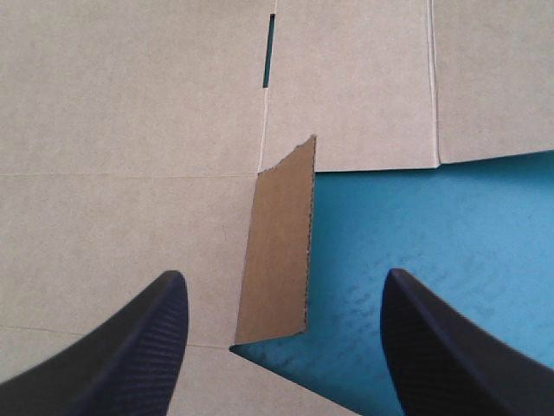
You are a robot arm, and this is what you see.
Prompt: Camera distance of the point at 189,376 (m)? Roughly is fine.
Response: The estimated depth of the point at 189,376 from the camera is 0.23 m.

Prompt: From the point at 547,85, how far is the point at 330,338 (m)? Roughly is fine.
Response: The distance separating the point at 547,85 and the point at 330,338 is roughly 0.18 m.

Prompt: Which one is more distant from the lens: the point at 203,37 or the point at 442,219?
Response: Looking at the point at 203,37 and the point at 442,219, the one further back is the point at 203,37.

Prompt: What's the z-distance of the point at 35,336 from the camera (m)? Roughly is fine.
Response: The estimated depth of the point at 35,336 from the camera is 0.25 m.

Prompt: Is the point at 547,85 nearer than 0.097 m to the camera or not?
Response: no

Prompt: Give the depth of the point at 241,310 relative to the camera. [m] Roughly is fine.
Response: Relative to the camera, the point at 241,310 sits at a depth of 0.23 m.

